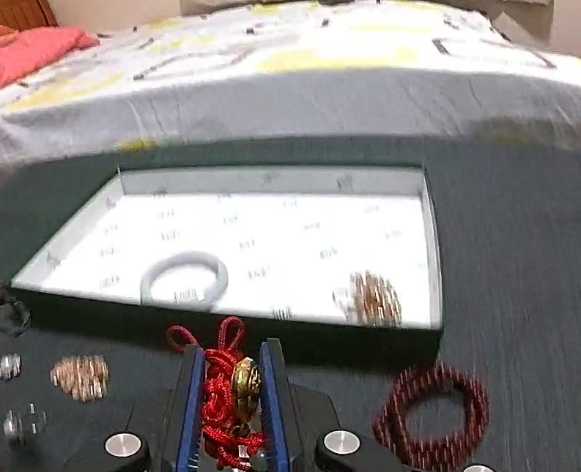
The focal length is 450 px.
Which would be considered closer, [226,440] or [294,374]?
[226,440]

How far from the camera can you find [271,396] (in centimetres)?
9.0

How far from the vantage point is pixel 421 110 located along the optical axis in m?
0.59

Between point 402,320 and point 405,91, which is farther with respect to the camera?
point 405,91

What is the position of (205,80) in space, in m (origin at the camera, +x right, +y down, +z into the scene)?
(-0.125, -0.240, 0.651)

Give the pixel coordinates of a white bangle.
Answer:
(184,277)

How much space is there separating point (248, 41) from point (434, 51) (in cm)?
48.6

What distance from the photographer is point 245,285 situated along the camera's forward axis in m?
0.33

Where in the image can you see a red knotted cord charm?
(223, 400)

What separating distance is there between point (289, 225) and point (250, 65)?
1.344 ft

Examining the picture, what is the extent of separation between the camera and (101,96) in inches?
27.43

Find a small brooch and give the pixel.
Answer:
(9, 365)

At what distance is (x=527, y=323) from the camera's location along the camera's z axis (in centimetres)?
27.1

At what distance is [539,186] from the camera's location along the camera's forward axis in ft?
1.42

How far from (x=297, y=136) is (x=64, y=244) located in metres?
0.36

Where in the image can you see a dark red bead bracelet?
(431,418)

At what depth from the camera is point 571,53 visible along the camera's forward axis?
5.578ft

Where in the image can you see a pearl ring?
[25,422]

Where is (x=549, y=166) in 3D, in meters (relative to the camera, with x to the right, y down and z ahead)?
(0.325, -0.086, 0.488)

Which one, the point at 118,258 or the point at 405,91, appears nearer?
the point at 118,258

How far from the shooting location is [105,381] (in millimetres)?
261

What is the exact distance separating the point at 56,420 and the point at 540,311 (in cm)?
32.9
